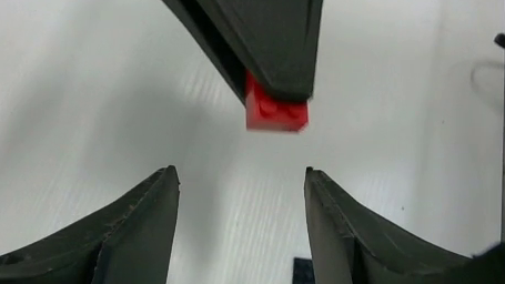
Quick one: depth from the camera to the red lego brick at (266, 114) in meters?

approx. 0.114 metres

